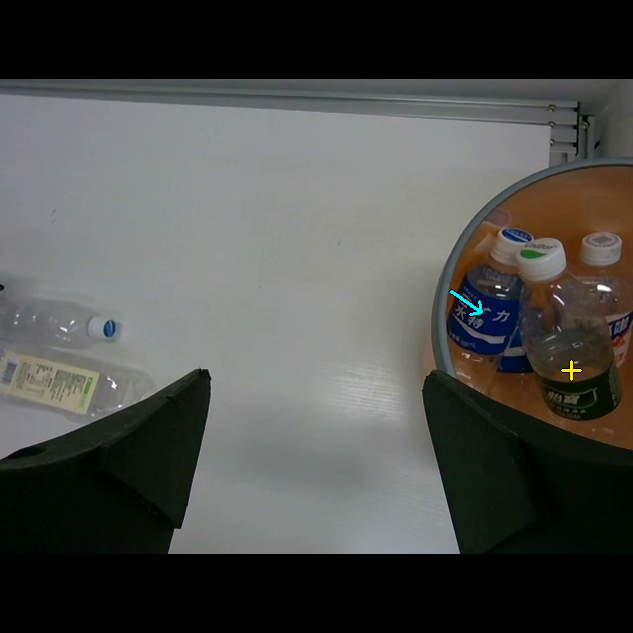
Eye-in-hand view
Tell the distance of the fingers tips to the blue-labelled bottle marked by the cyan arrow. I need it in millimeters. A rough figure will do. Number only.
255

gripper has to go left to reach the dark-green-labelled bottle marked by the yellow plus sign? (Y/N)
N

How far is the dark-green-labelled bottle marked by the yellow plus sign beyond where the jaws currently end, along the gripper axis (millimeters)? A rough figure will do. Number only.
98

